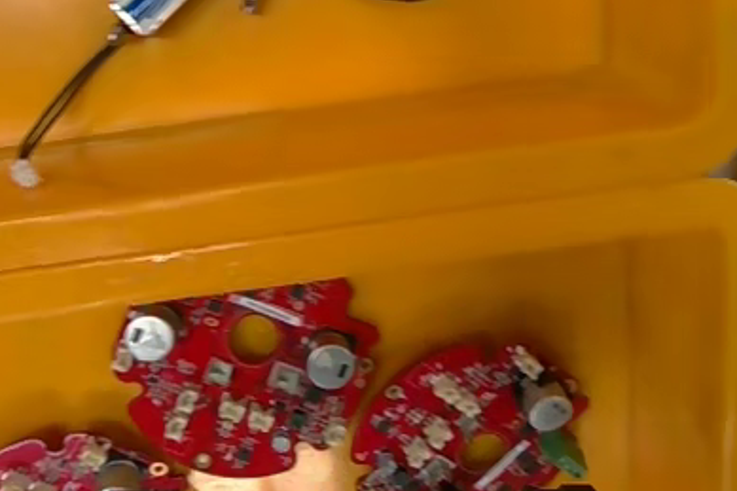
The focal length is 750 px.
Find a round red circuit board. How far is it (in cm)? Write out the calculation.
Position in the image: (203, 399)
Edges: (135, 399), (370, 368)
Size in the image = √((370 - 135)² + (399 - 368)²) = 237 px
Real size ≈ 8.6 cm
Depth = focal length · real size / size in the image = 750 · 8.6 / 237 = 27.2 cm
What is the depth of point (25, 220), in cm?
19.5
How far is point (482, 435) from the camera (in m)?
0.29
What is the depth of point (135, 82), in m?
0.25
